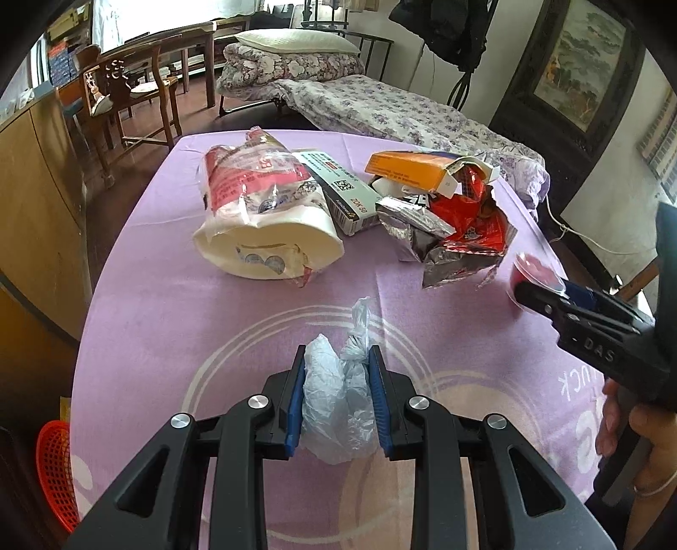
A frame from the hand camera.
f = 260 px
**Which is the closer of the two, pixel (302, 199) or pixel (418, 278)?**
pixel (302, 199)

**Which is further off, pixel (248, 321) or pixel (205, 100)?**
pixel (205, 100)

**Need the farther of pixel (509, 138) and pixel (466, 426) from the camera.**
pixel (509, 138)

